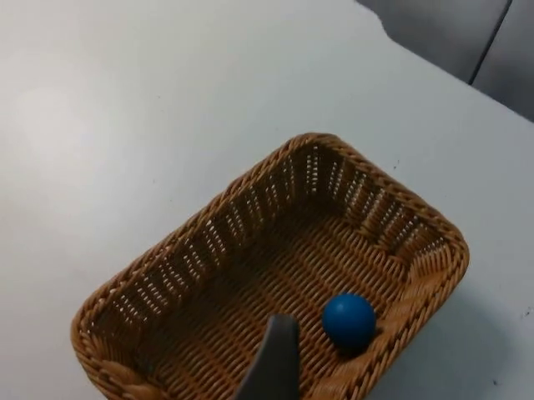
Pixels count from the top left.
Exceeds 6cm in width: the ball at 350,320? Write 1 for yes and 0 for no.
0
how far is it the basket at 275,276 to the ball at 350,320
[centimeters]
9.2cm
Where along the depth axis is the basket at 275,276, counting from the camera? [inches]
18.9in
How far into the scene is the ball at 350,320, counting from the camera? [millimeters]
416mm
